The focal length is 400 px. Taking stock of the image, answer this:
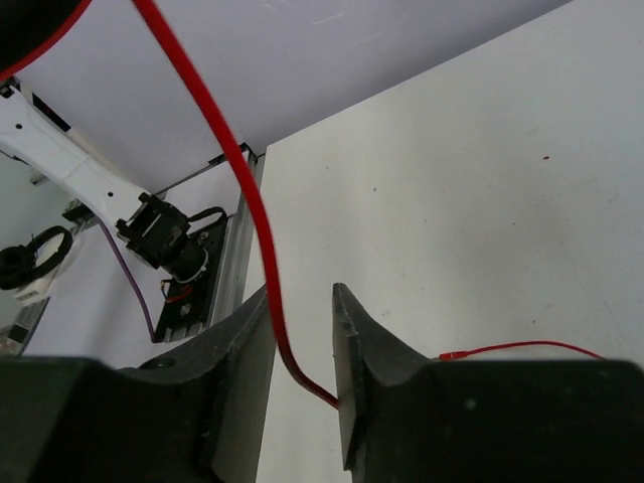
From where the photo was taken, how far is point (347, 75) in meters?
0.723

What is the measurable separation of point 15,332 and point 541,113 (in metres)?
1.009

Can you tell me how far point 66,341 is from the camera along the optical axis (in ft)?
2.332

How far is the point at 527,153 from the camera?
460 mm

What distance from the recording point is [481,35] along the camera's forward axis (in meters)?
0.670

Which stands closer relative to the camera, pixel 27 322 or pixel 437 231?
pixel 437 231

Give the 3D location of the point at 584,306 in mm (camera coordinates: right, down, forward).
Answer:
(221, 50, 329)

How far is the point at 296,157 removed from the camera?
2.342ft

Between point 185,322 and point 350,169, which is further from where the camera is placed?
point 350,169

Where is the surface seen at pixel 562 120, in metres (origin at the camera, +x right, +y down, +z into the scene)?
(0.287, -0.152, 0.464)

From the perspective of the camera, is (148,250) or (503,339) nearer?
(503,339)

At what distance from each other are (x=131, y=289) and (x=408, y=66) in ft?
2.115

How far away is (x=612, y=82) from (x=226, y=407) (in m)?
0.581

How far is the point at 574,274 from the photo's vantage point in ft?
1.147

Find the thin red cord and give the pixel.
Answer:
[206, 111]

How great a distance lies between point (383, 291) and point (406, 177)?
0.592 feet

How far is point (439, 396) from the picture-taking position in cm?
3.6

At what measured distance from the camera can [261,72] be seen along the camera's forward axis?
0.719 metres
